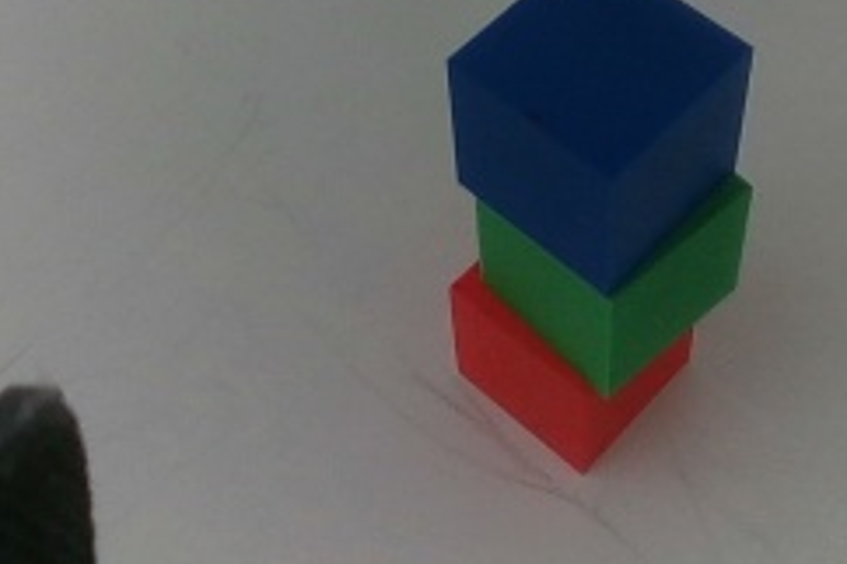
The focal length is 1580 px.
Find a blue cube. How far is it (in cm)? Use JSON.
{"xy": [600, 85], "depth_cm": 34.2}
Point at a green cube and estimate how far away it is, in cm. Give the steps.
Location: (614, 331)
Edge pixels: (507, 303), (736, 278)
Apparent size = √((736 - 507)² + (303 - 278)²) = 230 px
True size ≈ 6.0 cm
Distance from the camera = focal length · true size / apparent size = 1580 · 6.0 / 230 = 41.2 cm
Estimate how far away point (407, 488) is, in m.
0.456
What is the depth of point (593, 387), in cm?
41.6
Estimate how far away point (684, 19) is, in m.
0.351
